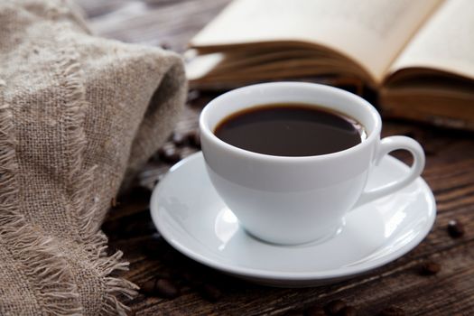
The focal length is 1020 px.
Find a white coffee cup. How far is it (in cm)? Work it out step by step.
Location: (302, 178)
Edge pixels: (207, 165), (422, 167)
Size in pixels = sqrt((422 - 207)**2 + (167 - 165)**2) = 215 px
Real size ~ 10.6 cm
Distance = focal length * real size / size in pixels = 1020 * 10.6 / 215 = 50.3 cm
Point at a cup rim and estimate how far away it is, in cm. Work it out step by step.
Location: (291, 159)
Edge pixels: (199, 123), (381, 123)
Size in pixels = 381 - 199 = 182 px
Real size ~ 9.1 cm
Distance = focal length * real size / size in pixels = 1020 * 9.1 / 182 = 51.0 cm
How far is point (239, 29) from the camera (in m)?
0.70
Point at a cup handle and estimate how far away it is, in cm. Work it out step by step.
Location: (400, 182)
Edge pixels: (353, 209), (414, 140)
Size in pixels = sqrt((414 - 353)**2 + (209 - 140)**2) = 92 px
Real size ~ 4.8 cm
Distance = focal length * real size / size in pixels = 1020 * 4.8 / 92 = 53.2 cm
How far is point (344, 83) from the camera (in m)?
0.70
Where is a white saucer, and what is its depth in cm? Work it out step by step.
Location: (289, 264)
Edge pixels: (156, 226), (424, 234)
Size in pixels = sqrt((424 - 156)**2 + (234 - 226)**2) = 268 px
Real size ~ 13.9 cm
Distance = focal length * real size / size in pixels = 1020 * 13.9 / 268 = 52.9 cm
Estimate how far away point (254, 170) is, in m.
0.49
